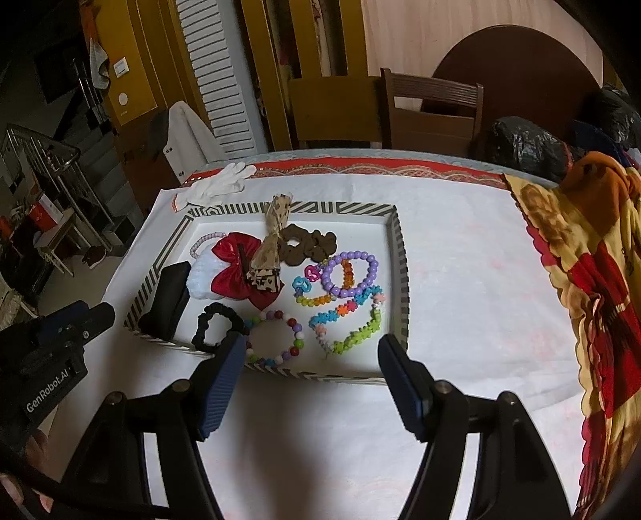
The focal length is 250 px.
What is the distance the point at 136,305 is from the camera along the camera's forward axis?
267 mm

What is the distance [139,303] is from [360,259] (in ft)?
0.990

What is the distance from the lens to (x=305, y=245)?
303mm

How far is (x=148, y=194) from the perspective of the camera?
93.2 centimetres

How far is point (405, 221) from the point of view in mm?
341

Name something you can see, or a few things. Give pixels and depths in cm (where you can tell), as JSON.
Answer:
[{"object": "red bow", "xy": [240, 274], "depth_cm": 28.0}, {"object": "looping flower-bead strand", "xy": [348, 320]}, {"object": "purple bead bracelet", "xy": [352, 274]}, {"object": "round multicolored bead bracelet", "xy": [276, 338]}, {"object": "brown scrunchie", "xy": [306, 244], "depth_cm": 30.3}]

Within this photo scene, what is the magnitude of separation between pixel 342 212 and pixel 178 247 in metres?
0.259

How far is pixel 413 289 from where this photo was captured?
0.887 feet

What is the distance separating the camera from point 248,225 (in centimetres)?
36.9

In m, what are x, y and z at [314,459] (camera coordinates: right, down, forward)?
(0.004, 0.166, 0.173)

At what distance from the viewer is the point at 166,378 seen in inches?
9.22

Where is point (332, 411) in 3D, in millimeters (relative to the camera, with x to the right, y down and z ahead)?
(21, 127, 201)

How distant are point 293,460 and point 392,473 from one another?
9.1 centimetres

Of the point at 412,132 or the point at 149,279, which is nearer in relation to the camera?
the point at 149,279

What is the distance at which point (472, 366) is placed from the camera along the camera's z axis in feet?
0.662

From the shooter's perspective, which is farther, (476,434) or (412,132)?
(412,132)

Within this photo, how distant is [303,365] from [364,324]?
76mm
